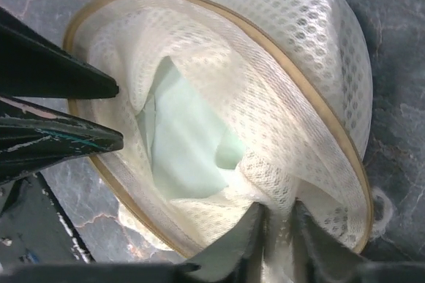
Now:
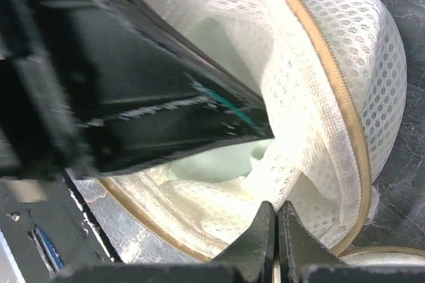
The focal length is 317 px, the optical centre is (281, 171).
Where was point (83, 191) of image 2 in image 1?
[72, 215]
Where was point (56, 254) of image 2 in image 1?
hidden
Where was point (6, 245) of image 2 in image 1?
[1, 268]
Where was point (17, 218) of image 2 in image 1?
[9, 242]
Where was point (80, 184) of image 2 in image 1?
[69, 208]
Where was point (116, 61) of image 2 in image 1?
moved
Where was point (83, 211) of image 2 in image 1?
[72, 237]
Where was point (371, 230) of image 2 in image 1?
hidden
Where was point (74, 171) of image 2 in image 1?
moved
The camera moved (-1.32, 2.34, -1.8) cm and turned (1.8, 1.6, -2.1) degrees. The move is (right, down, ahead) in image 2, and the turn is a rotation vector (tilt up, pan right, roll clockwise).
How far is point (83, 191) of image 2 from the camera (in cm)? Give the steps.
Same point in image 1: (72, 215)
Lens distortion: small
With the camera's turn undone = (72, 215) rotated by (-1.8, -1.6, 2.1) degrees = (56, 218)
Disparity in x = 56 - 83 = -27 px
Pixels from centre = 56 - 281 = -225 px
Depth = (focal length * move right - pixels from centre * move ahead) / disparity = (317 * (-1.32) - (-225) * (-1.8)) / (-27) = (-418.44 - 405) / (-27) = -823.44 / (-27) = 30.5 cm
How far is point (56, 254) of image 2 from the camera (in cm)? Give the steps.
Same point in image 1: hidden, so can't triangulate
Depth ≈ 31.0 cm
